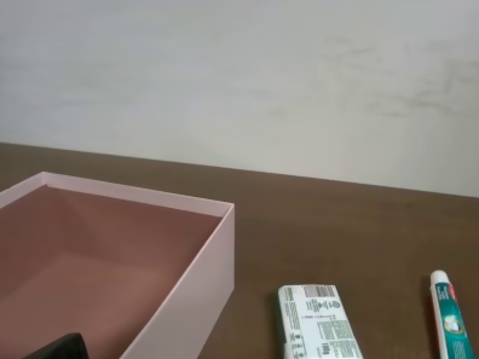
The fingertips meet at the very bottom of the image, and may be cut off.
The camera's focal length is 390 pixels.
Along the line the hand is pointing, how far ahead of the fingertips does the green-and-white carton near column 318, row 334 lie (centimeters)? Leave out the unit.
16.0
How far in front of the tool tip does the container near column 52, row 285 sit along the tool axis, ignoring sideways offset (centimeters)? Leave out the unit.
23.1
Looking down from my wrist, is the container off to my left? Return a boolean.
True
From the wrist camera, does the green-and-white carton show up left or right of the gripper?
right
